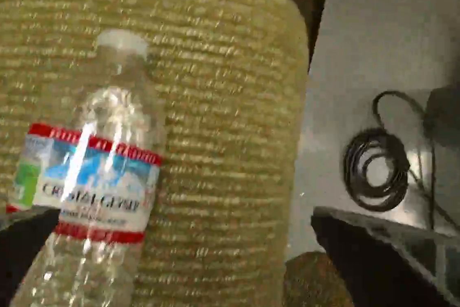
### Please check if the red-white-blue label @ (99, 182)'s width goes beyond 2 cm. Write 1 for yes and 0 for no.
1

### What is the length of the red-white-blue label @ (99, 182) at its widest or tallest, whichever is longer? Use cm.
~6.1 cm

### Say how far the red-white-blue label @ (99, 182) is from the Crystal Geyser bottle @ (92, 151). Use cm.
~1.3 cm

